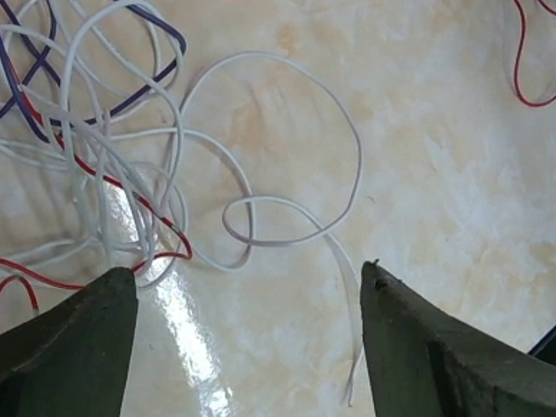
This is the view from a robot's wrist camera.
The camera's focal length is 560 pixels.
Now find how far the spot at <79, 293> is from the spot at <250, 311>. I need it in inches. 4.5 inches
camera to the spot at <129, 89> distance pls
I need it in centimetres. 20.5 centimetres
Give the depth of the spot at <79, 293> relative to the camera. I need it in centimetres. 11.8 centimetres
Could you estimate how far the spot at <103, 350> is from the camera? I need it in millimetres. 113 millimetres
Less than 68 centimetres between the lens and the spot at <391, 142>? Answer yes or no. yes
